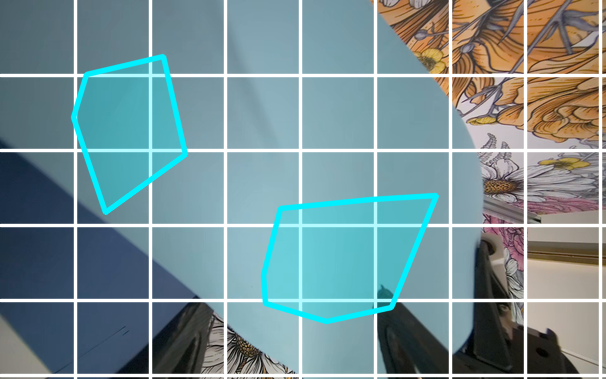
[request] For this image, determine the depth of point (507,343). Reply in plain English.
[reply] Its depth is about 162 millimetres.
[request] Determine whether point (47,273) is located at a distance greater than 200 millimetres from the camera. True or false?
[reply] false
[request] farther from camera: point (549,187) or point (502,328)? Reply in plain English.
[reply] point (549,187)
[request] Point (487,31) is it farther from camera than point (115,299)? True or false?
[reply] true
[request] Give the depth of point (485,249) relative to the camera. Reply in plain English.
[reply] Close to 159 millimetres.
